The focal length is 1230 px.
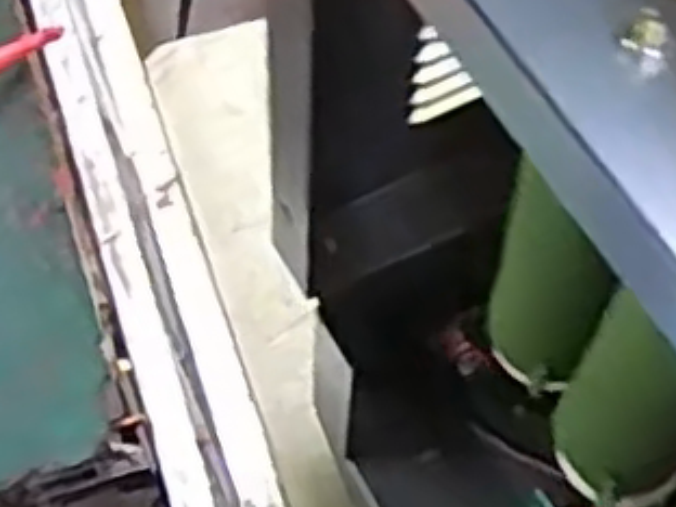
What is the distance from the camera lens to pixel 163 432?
47.1 centimetres

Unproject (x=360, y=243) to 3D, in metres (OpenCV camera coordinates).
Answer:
(0.007, -0.003, 0.390)

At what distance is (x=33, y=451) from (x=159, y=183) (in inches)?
5.51

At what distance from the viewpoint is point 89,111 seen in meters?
0.549

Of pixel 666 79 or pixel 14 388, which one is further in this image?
pixel 14 388

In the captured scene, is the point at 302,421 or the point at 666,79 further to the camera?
the point at 302,421

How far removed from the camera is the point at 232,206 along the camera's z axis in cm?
51.8

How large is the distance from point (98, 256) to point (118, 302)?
22 millimetres

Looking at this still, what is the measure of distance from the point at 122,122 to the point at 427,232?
20.2 centimetres

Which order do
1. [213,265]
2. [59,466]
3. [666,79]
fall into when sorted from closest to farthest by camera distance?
[666,79] → [59,466] → [213,265]

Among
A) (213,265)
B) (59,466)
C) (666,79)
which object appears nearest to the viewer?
(666,79)

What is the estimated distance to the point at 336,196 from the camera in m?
0.395

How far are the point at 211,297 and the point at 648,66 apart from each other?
1.024ft

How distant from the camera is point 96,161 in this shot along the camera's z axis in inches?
20.78

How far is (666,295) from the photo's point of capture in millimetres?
177

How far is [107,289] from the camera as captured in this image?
1.641ft

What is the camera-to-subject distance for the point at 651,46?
0.681 feet

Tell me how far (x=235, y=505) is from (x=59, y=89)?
0.209 m

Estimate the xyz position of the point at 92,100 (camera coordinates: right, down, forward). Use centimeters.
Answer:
(-11.1, -6.9, 55.1)

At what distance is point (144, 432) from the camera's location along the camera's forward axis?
1.470 ft

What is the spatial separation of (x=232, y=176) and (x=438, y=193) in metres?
0.150

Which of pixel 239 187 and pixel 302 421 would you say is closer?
pixel 302 421

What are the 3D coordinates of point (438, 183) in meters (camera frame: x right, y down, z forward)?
(0.032, -0.023, 0.400)
